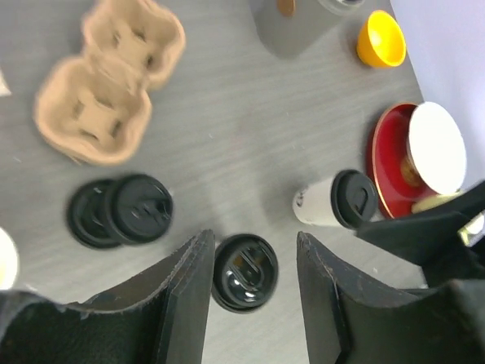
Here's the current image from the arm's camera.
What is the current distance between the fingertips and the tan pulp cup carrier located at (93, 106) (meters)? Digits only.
0.34
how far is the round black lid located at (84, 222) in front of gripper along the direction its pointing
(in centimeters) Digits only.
13
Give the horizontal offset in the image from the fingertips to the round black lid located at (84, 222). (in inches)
left by 8
